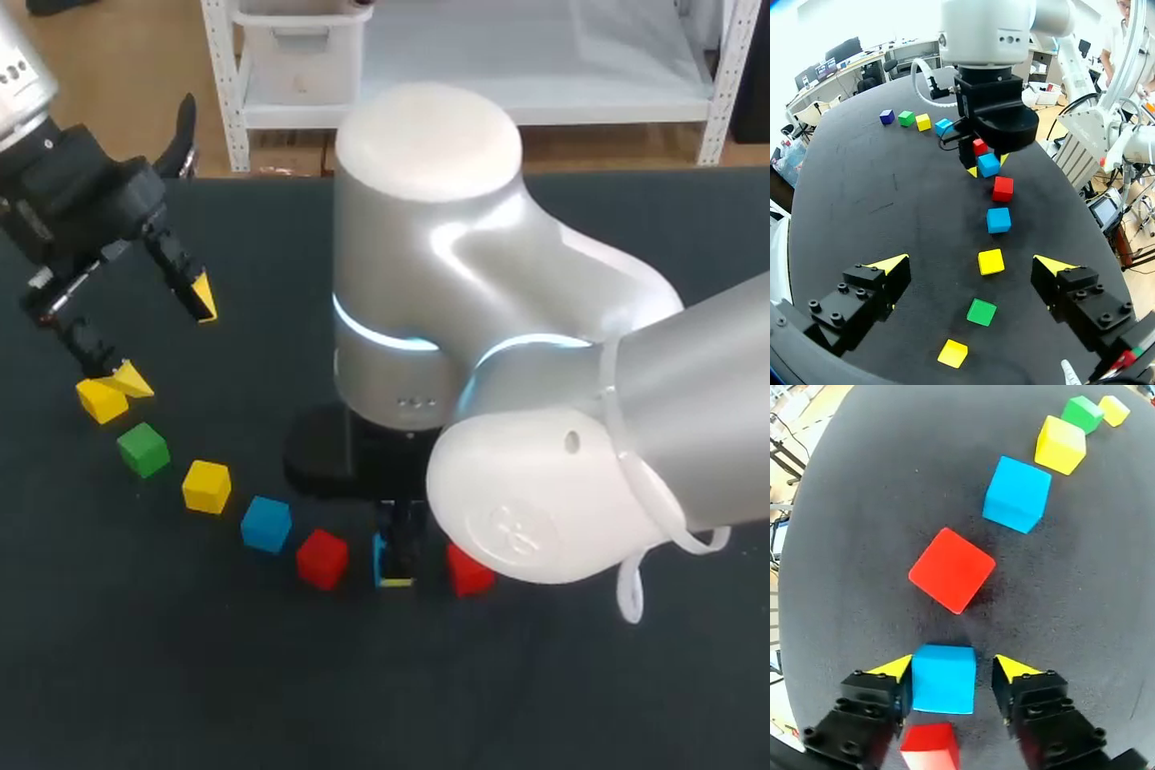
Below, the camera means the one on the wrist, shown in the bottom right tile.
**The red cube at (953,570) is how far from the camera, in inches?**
about 3.5 inches

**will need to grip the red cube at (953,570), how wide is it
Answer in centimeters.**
about 3.0 centimeters

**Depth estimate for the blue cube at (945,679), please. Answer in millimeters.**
about 85 millimeters

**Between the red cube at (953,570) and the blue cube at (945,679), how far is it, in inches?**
about 1.9 inches

